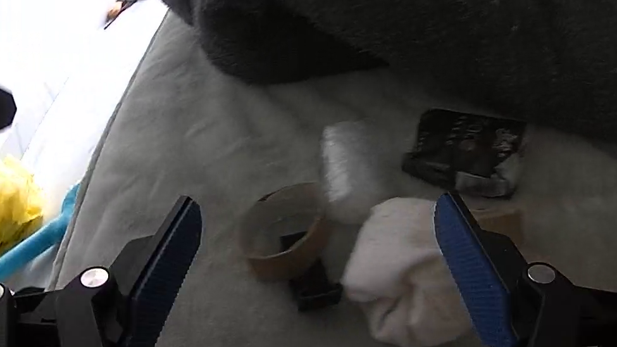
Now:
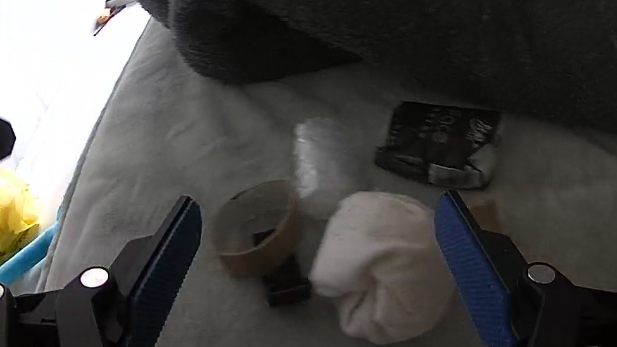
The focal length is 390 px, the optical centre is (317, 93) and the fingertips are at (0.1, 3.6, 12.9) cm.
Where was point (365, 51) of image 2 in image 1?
[394, 57]
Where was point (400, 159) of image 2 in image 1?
[428, 166]
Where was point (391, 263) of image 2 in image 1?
[431, 269]
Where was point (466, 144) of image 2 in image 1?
[492, 153]
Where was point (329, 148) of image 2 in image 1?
[359, 152]
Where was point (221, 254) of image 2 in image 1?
[248, 256]
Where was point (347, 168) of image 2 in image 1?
[377, 173]
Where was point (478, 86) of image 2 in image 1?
[506, 96]
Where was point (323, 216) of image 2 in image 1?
[353, 221]
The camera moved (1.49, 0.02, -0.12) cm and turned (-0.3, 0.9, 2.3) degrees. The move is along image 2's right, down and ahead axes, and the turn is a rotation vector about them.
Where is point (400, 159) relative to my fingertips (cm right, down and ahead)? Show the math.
Match in image 1: (428, 166)
Lens distortion: too large to triangulate
Estimated depth ~ 22.6 cm
Right of the camera ~ 5.0 cm
Down from the camera ~ 3.9 cm
From the fingertips = (right, down, depth) - fingertips = (5.0, 3.9, 22.6) - (0.1, 3.6, 12.9) = (4.9, 0.3, 9.7) cm
Between the fingers? no
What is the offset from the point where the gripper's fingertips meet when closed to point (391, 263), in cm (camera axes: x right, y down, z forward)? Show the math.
Match in image 1: (431, 269)
Lens distortion: too large to triangulate
Estimated depth ~ 12.4 cm
Right of the camera ~ 2.6 cm
Down from the camera ~ 5.9 cm
From the fingertips = (right, down, depth) - fingertips = (2.6, 5.9, 12.4) - (0.1, 3.6, 12.9) = (2.5, 2.3, -0.5) cm
Between the fingers? no
